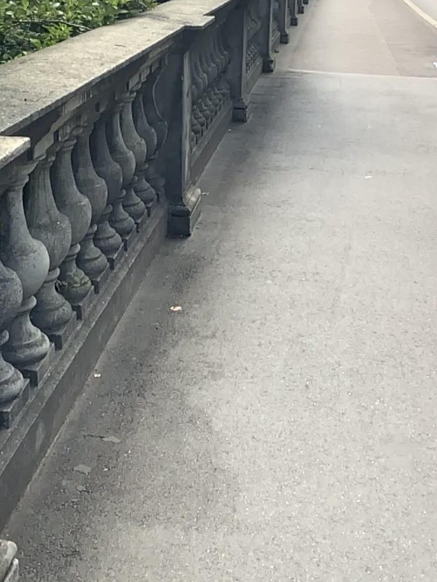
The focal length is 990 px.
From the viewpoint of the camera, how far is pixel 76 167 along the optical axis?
3.23m

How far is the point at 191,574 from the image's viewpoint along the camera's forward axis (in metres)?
2.37

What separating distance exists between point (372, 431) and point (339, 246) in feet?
5.46

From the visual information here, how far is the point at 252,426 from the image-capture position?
3028mm

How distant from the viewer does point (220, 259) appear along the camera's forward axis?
4353 millimetres

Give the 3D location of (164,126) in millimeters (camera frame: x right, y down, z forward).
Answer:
(-253, -773, 4583)

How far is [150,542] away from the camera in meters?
2.47

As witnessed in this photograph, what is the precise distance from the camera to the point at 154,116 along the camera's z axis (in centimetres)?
441

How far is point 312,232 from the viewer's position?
475cm

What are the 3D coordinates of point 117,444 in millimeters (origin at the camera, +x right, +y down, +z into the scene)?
(-290, 439, 2887)

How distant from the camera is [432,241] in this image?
15.4 feet

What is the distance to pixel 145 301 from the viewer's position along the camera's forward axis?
3909 mm

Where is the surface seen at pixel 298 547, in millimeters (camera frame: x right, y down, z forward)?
(191, 615, 2499)
